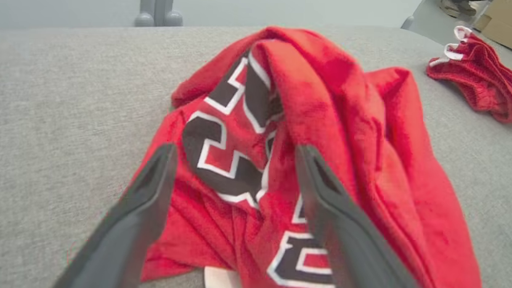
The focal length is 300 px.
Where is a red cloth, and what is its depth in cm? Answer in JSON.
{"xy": [498, 92], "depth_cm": 35.1}
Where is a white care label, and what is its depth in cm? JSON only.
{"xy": [222, 279], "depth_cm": 14.3}
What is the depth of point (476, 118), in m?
0.35
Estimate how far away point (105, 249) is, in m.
0.07
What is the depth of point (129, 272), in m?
0.07
